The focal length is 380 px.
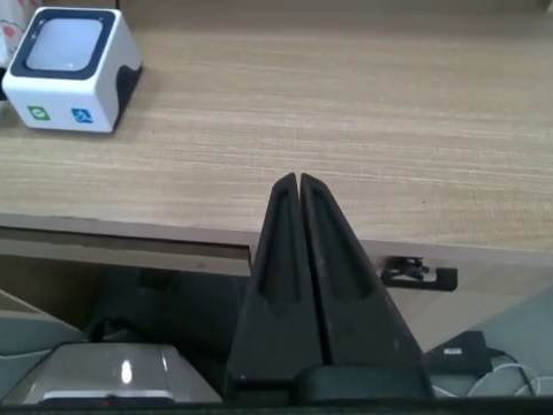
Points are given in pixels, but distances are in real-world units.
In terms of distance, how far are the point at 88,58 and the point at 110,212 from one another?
132 mm

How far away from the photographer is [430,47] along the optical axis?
0.402 metres

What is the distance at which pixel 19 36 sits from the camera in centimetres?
33.8

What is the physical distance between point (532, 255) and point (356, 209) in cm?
13.5

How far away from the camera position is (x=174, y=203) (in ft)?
1.047

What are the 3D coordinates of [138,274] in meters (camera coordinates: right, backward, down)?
(-0.341, -0.920, 0.166)

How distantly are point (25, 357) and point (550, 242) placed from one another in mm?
987

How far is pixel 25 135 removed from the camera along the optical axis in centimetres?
34.5

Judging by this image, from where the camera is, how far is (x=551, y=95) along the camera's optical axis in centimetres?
36.8

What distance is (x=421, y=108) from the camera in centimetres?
36.2

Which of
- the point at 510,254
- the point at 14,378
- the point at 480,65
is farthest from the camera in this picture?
the point at 14,378

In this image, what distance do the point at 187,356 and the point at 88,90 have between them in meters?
0.678

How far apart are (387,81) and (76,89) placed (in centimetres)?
28.8

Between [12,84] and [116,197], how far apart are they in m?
0.124

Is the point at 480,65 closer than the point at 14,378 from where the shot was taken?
Yes

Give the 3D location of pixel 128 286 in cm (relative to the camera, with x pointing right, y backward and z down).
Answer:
(-36.0, -90.2, 19.2)

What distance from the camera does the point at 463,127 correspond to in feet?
1.149

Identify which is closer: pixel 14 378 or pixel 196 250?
pixel 196 250

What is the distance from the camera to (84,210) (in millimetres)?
308

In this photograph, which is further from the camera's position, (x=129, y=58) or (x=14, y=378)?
(x=14, y=378)

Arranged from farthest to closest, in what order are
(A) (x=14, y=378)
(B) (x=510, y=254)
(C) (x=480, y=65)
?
(A) (x=14, y=378) → (C) (x=480, y=65) → (B) (x=510, y=254)

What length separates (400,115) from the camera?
0.360 m

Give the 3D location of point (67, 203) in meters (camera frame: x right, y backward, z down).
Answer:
(-0.177, -0.311, -0.004)
